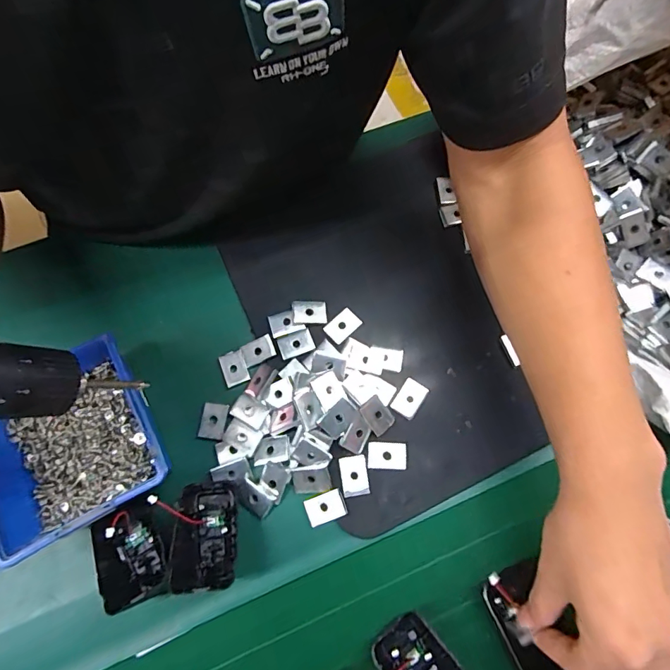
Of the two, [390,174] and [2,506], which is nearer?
[2,506]

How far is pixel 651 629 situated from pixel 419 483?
15.3 cm

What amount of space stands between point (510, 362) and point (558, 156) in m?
0.170

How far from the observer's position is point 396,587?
0.351 meters

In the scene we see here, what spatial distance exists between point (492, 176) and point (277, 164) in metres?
0.146

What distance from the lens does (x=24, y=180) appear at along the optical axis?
280 mm

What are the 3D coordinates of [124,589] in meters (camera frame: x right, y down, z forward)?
(-0.146, 0.176, 0.314)

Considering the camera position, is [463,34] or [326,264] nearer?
[463,34]

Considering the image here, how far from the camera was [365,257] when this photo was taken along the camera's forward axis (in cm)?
38.9

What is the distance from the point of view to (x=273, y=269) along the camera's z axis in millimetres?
389

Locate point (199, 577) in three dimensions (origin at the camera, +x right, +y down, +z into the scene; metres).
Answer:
(-0.094, 0.169, 0.316)

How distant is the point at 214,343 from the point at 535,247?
25.8 centimetres

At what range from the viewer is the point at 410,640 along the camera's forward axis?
31.4cm

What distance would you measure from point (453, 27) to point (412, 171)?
7.74 inches

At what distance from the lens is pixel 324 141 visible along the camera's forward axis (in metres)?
0.315

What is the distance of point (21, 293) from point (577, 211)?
0.422 m

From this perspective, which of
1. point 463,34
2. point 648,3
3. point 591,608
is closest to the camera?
point 463,34

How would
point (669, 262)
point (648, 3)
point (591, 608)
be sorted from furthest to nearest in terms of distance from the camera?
point (669, 262) → point (648, 3) → point (591, 608)

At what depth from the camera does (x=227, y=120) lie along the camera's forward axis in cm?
24.8

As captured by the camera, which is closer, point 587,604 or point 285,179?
point 587,604

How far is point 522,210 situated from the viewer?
0.267 metres

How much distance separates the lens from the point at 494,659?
31.9 centimetres

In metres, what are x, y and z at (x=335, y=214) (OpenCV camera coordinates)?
(0.000, -0.107, 0.392)
